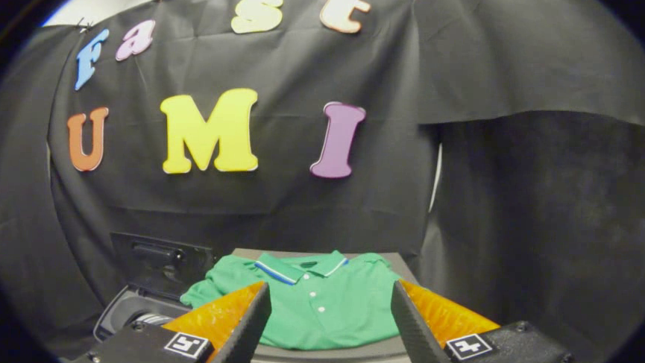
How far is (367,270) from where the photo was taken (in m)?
0.350

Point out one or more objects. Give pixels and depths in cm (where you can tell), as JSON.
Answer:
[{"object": "washing machine", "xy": [140, 308]}, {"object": "green polo shirt", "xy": [319, 300], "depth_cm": 29.5}]

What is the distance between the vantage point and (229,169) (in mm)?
769

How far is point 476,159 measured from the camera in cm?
57.0

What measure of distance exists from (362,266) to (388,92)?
65.7 cm

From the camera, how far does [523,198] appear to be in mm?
405

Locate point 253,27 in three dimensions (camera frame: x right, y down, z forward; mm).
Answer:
(-258, -635, 656)

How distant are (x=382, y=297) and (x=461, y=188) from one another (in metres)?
0.514

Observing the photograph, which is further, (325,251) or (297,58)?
(325,251)

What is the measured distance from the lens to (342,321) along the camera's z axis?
0.833ft

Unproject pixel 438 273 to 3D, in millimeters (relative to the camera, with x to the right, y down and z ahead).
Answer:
(400, 365, 710)

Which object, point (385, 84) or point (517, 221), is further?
point (385, 84)

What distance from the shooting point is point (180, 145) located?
0.731 metres

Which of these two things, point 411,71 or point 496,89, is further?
point 411,71

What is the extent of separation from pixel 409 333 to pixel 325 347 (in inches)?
7.54

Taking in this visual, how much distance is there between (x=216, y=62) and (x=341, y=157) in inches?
23.56

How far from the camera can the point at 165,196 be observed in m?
0.769

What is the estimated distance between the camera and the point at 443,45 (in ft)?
1.777
